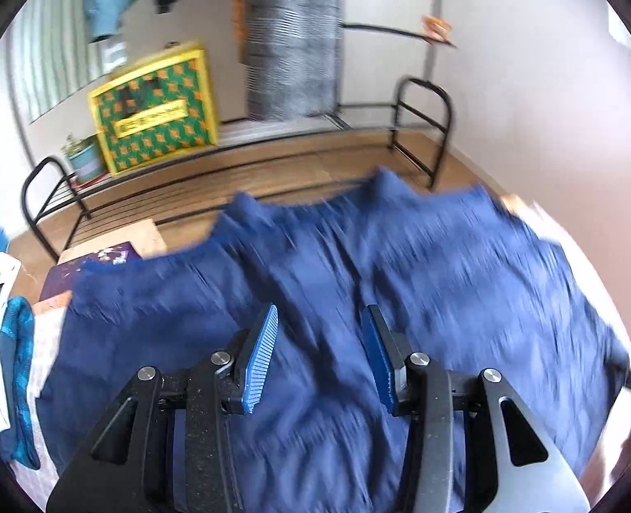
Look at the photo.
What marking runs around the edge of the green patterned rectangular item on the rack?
It has a yellow border around its edge.
Tell me which of the surface at column 432, row 75 and the black clothes rack seen at column 423, row 122 is more distant from the lens.
the surface at column 432, row 75
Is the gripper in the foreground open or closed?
The gripper is open, with a clear gap between its two fingers.
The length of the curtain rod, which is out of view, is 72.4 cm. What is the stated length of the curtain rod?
72.4 cm
Does the yellow-green box seen at column 152, row 110 or the large dark blue garment seen at column 399, row 283 sit farther from the camera?
the yellow-green box
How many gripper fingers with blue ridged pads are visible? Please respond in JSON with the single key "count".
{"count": 2}
Which sits further from the lens, the surface at column 429, row 213 or the surface at column 260, row 102?
the surface at column 260, row 102
In terms of distance to the camera, which is greater: the surface at column 335, row 166 or the surface at column 205, row 444?
the surface at column 335, row 166
